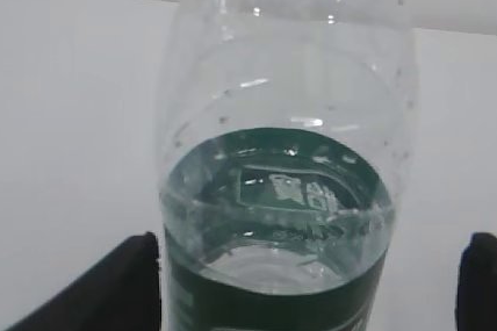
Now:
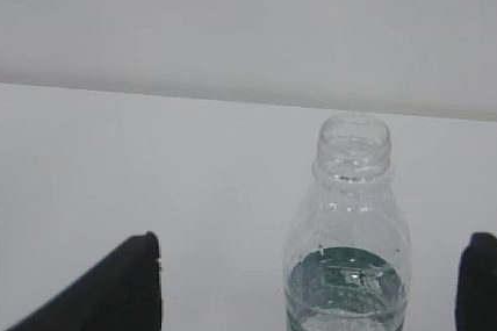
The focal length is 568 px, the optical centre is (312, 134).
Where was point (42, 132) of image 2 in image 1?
out of view
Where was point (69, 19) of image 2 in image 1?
out of view
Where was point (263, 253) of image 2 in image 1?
[147, 178]
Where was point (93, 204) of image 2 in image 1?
out of view
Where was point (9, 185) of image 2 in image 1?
out of view
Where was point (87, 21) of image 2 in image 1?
out of view
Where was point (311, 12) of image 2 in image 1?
out of view
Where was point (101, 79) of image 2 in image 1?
out of view
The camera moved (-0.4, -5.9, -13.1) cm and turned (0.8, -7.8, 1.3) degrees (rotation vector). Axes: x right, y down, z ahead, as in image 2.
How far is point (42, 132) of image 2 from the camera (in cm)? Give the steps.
Same point in image 1: out of view, so can't triangulate
Depth: about 51.9 cm
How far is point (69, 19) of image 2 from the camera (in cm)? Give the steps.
Same point in image 1: out of view, so can't triangulate
Depth: about 54.5 cm
